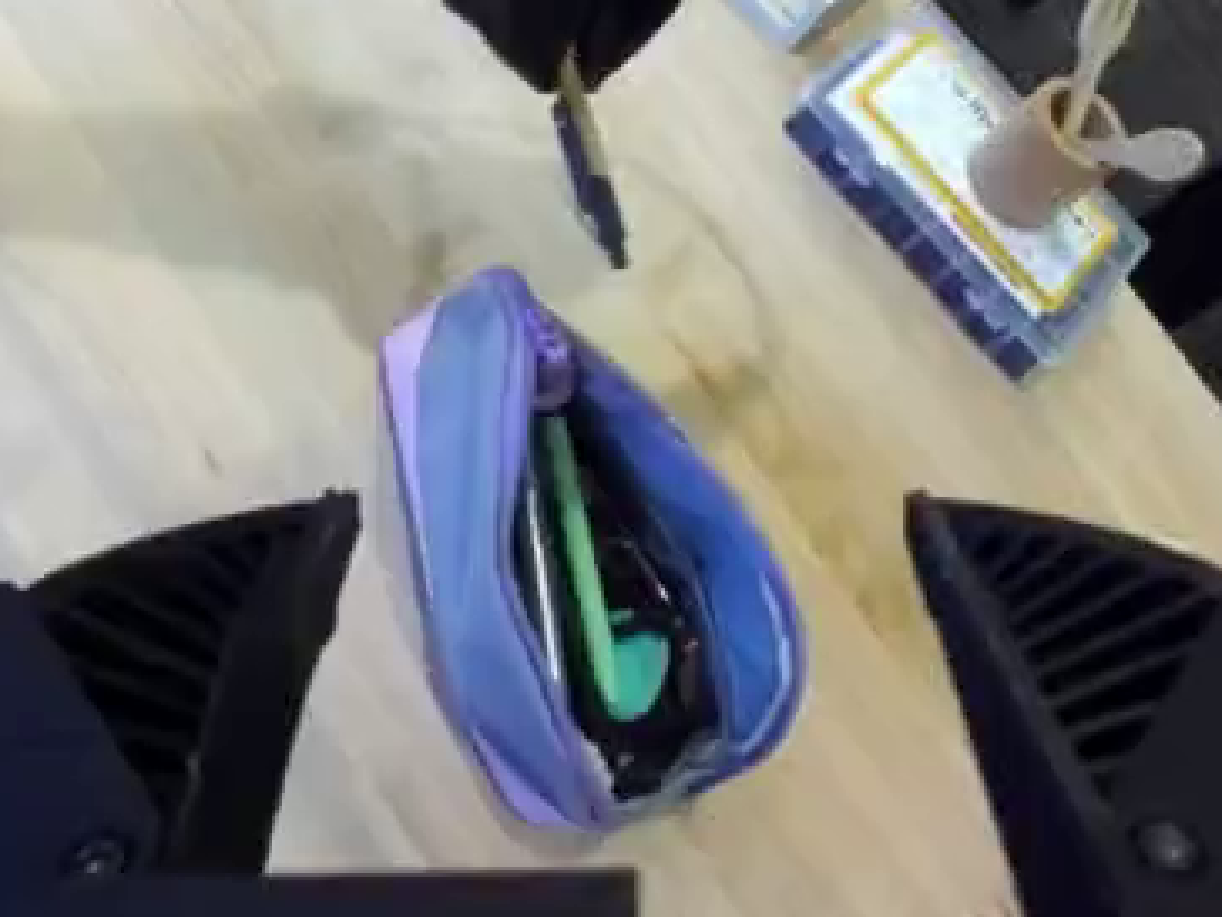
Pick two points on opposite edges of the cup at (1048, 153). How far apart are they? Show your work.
Physical size ≈ 8.1 cm
Endpoints: (991, 211), (1105, 97)
Size in pixels = √((1105 - 991)² + (211 - 97)²) = 161 px
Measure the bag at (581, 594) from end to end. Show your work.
Physical size ≈ 21.7 cm
Endpoints: (402, 325), (710, 786)
Size in pixels = √((710 - 402)² + (786 - 325)²) = 554 px
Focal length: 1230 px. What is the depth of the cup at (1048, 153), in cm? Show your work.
Distance from the camera = focal length × physical size / size in pixels = 1230 × 8.1 / 161 = 61.9 cm
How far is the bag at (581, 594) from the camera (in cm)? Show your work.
Distance from the camera = focal length × physical size / size in pixels = 1230 × 21.7 / 554 = 48.2 cm
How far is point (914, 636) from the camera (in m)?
0.57
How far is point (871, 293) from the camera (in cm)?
64.9
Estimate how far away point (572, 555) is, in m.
0.47
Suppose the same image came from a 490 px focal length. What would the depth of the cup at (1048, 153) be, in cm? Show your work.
Distance from the camera = focal length × physical size / size in pixels = 490 × 8.1 / 161 = 24.7 cm
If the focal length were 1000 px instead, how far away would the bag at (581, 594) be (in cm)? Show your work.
Distance from the camera = focal length × physical size / size in pixels = 1000 × 21.7 / 554 = 39.2 cm
